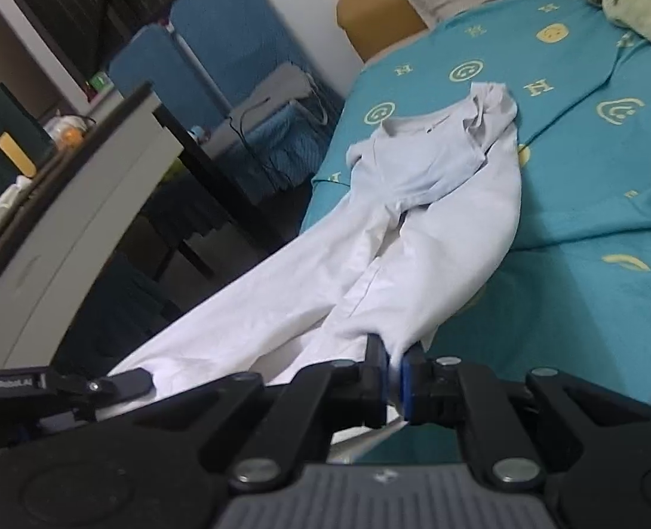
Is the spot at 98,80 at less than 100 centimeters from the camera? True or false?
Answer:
false
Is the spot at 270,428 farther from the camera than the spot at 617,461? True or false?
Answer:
true
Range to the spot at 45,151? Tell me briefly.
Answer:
The spot at 45,151 is at a depth of 89.2 centimeters.
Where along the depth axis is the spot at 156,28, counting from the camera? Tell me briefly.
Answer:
The spot at 156,28 sits 143.3 centimeters from the camera.
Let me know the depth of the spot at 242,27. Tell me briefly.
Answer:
In this image, the depth of the spot at 242,27 is roughly 138.7 centimeters.
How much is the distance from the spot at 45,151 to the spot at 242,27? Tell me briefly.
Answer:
As the crow flies, the spot at 45,151 to the spot at 242,27 is 84.0 centimeters.
